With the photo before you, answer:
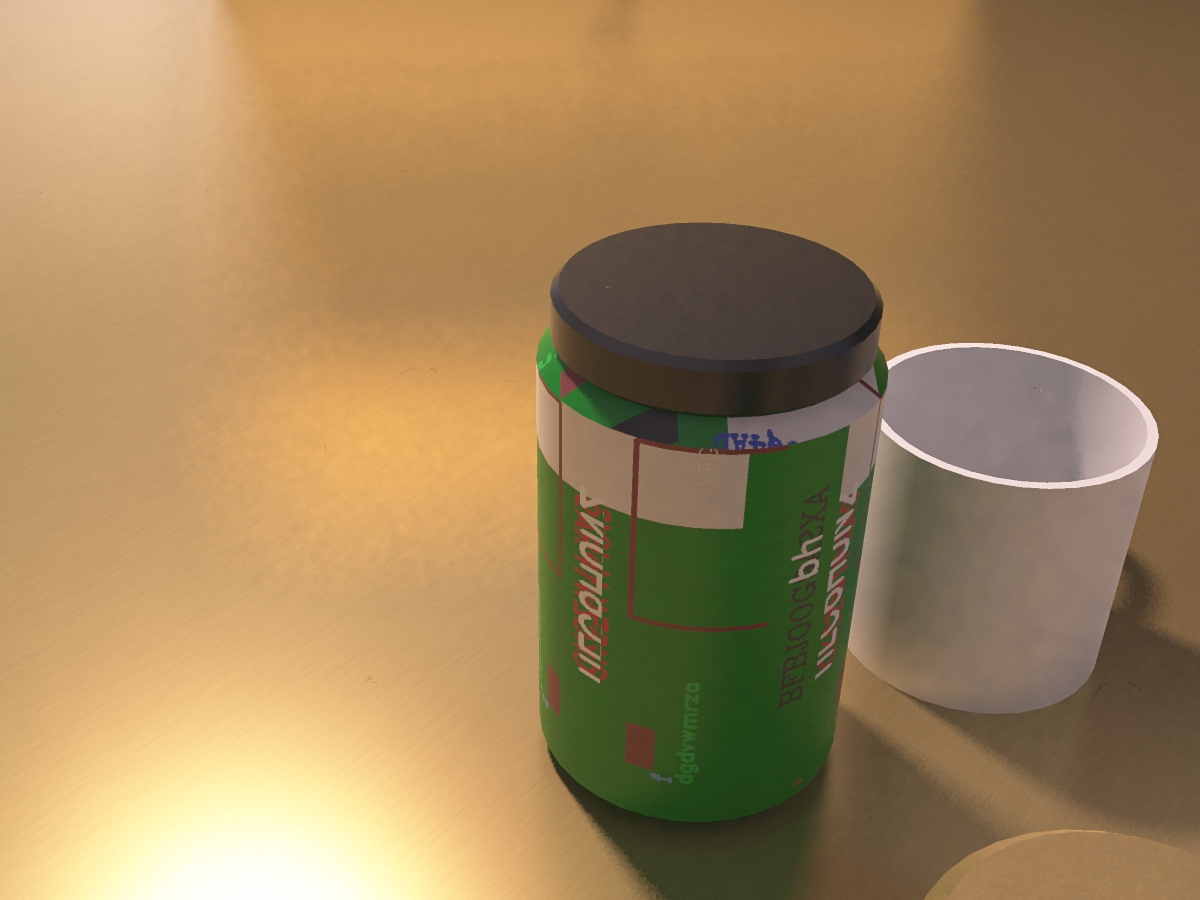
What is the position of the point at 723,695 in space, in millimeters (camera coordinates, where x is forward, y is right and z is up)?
(344, 32, -63)

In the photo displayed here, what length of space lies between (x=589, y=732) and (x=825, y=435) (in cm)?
11.2

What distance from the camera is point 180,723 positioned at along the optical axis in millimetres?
405

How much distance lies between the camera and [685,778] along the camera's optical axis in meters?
0.360

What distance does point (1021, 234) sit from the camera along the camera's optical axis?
733mm

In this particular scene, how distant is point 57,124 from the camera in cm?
85.6

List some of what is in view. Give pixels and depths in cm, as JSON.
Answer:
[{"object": "mug", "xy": [992, 549], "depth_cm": 38.3}]

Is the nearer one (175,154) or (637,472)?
(637,472)

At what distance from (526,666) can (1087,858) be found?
228 millimetres

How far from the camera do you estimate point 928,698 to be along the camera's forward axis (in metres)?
0.418

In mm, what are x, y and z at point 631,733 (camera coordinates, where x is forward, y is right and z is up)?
(356, 8, -75)

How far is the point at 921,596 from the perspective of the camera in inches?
15.83

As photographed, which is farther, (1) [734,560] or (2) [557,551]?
(2) [557,551]

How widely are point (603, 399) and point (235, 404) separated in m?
0.295

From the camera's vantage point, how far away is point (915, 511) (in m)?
0.391

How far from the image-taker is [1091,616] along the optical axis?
40.5 centimetres

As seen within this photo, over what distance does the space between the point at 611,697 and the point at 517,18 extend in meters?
0.849

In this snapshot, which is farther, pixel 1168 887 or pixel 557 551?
pixel 557 551
